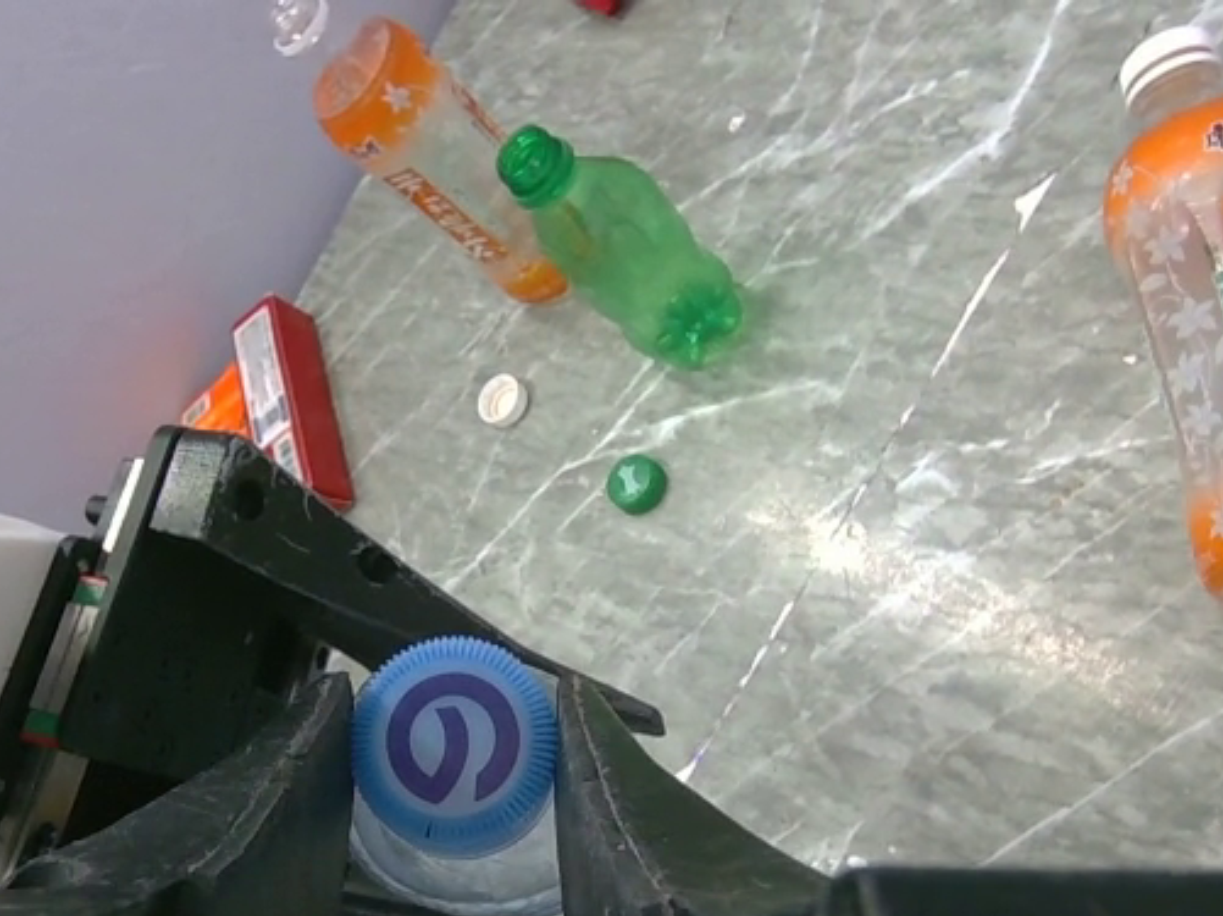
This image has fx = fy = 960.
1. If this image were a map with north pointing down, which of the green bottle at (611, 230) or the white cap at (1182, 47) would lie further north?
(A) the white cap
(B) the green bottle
(B)
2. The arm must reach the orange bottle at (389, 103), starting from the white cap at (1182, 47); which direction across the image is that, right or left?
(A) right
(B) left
(B)
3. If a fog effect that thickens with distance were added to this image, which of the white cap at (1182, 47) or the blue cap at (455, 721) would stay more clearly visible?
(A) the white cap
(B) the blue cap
(B)
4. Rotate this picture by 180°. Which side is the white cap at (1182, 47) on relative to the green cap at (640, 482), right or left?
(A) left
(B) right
(A)
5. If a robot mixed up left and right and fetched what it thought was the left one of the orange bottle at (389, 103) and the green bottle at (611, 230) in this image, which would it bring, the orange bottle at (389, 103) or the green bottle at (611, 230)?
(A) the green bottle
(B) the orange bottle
(A)
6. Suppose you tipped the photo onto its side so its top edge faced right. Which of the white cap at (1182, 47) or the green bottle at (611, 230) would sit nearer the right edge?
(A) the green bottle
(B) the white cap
(B)
